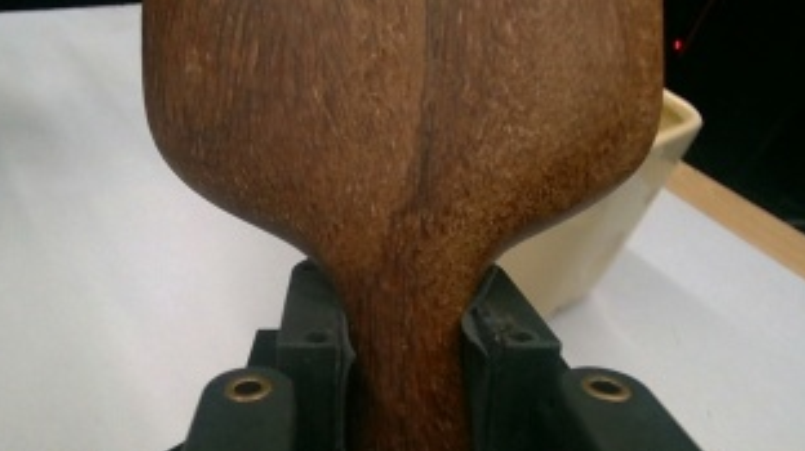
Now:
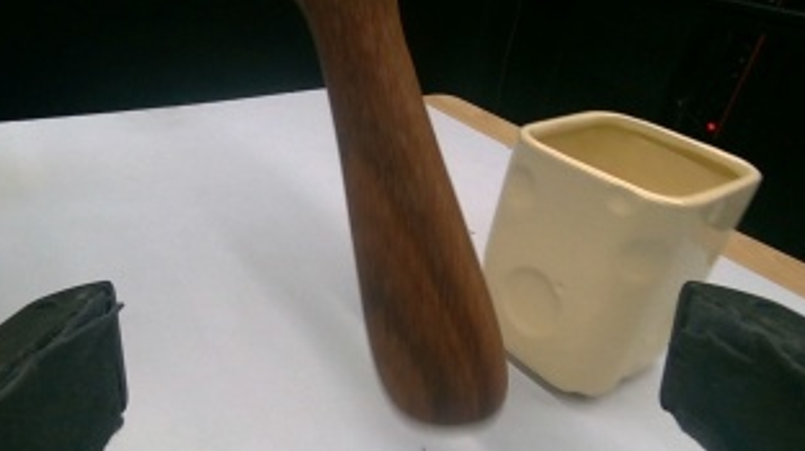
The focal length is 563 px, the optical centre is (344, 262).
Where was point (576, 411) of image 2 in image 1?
hidden
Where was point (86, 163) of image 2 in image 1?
[24, 70]
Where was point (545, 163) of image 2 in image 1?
hidden
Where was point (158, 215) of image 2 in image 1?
[105, 131]
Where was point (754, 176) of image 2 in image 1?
[696, 121]
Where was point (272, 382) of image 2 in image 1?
[223, 309]
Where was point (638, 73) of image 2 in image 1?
out of view
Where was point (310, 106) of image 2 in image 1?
hidden
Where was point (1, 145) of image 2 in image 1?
out of view
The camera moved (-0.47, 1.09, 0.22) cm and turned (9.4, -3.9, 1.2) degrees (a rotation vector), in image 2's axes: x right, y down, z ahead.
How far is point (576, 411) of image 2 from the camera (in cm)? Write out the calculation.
In image 1: hidden, so can't triangulate
Depth by eye: about 26.0 cm
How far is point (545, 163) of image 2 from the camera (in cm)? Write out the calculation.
In image 1: hidden, so can't triangulate
Depth by eye: about 23.1 cm
